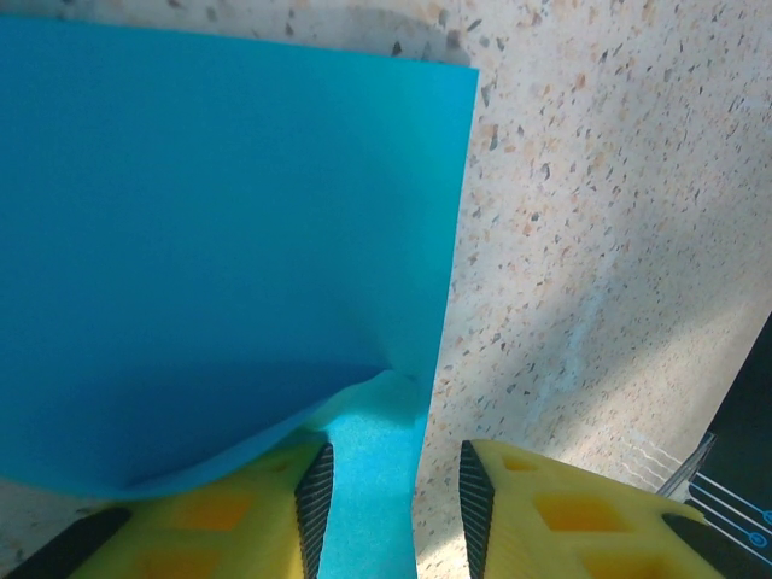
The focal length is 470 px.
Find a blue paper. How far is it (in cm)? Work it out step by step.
Pixel: (229, 210)
Endpoints: (183, 489), (239, 40)
Span in pixels = sqrt((239 - 183)^2 + (489 - 40)^2) = 452 px
True span: about 6.0 cm
Depth = focal length * true span / span in pixels = 470 * 6.0 / 452 = 6.2 cm
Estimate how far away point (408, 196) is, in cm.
7.8
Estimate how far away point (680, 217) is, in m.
0.176
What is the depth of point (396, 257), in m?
0.081
